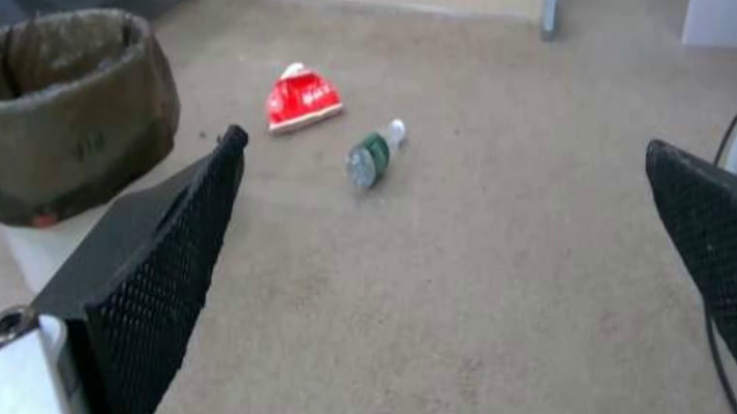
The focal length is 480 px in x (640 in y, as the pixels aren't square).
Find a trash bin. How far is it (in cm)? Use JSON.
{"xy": [63, 99], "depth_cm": 53.2}
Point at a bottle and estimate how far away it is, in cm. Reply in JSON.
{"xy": [367, 162], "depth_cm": 82.8}
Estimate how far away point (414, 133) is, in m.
0.995
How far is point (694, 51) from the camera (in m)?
1.304
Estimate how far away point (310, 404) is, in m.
0.558
